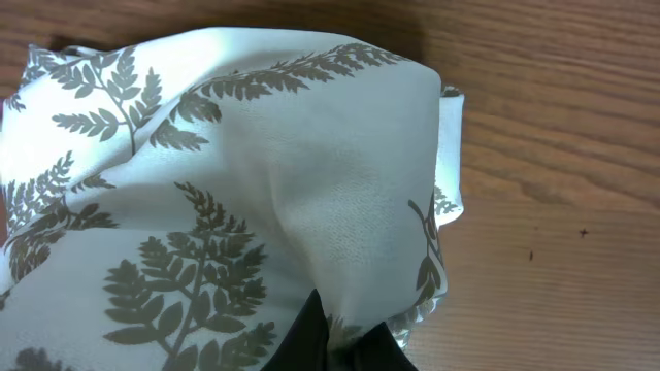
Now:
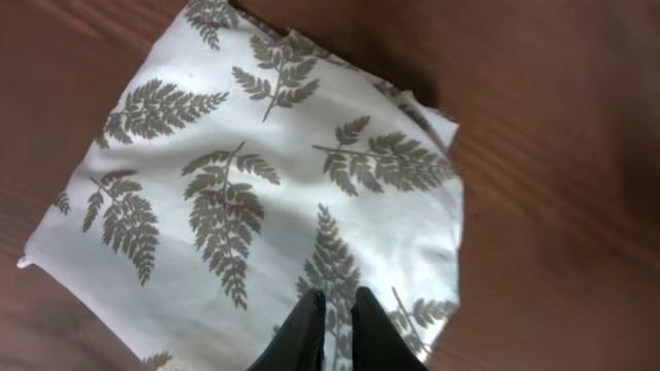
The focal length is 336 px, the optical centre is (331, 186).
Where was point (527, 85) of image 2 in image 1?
[623, 24]
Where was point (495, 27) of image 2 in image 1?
out of view
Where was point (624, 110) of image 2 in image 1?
out of view
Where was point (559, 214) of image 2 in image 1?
out of view
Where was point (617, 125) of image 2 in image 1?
out of view
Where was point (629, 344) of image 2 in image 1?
out of view
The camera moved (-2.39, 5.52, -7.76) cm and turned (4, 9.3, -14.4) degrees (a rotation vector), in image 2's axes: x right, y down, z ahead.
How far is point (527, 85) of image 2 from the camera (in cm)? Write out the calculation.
In image 1: (623, 24)
Lens distortion: small
Corrected for the turn = (623, 24) rotated by (-4, -9.3, 14.4) degrees = (557, 129)
Shift in y = 129 - 85 = 44 px
Pixels from centre = 129 - 186 = -57 px
Depth = (focal length * move down - pixels from centre * move ahead) / shift = (336 * 5.52 - (-57) * (-7.76)) / 44 = (1854.72 - 442.32) / 44 = 1412.4 / 44 = 32.1 cm
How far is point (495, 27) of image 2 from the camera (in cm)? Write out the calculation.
In image 1: out of view, so can't triangulate
Estimated depth ~ 30.5 cm
